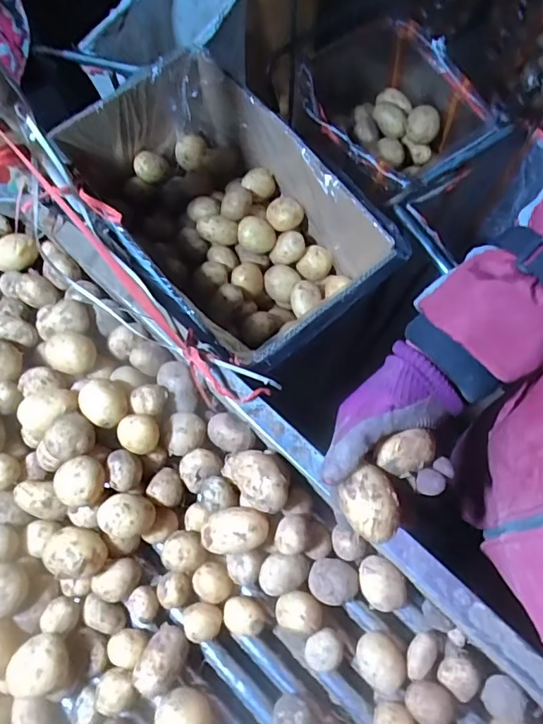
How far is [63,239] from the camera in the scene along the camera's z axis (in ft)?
1.885

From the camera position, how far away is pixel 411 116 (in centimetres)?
83.2

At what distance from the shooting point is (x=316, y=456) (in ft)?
1.575

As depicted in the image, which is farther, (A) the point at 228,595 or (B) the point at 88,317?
(B) the point at 88,317

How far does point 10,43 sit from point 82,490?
73.4 centimetres

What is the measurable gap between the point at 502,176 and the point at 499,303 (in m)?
0.588

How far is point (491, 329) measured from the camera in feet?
1.192

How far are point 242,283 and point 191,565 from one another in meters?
0.390

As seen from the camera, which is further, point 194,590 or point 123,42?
point 123,42

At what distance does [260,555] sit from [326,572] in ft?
0.202

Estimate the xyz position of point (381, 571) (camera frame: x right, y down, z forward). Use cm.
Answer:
(9.9, 19.0, 45.7)

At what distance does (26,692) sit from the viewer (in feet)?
1.392

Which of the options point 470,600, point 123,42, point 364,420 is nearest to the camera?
point 364,420

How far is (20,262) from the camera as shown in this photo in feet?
1.943

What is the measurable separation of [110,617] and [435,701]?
29.5cm

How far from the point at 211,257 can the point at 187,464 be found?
1.129ft

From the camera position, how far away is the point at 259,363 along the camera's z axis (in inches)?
21.58

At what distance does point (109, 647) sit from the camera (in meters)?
0.468

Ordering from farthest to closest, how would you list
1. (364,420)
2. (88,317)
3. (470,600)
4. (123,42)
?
(123,42) → (88,317) → (470,600) → (364,420)

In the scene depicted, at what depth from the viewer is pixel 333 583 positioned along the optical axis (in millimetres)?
448

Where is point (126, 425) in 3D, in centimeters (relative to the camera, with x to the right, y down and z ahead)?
(-13.7, 6.0, 47.5)

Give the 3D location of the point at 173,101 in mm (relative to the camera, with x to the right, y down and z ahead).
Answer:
(-138, -366, 707)
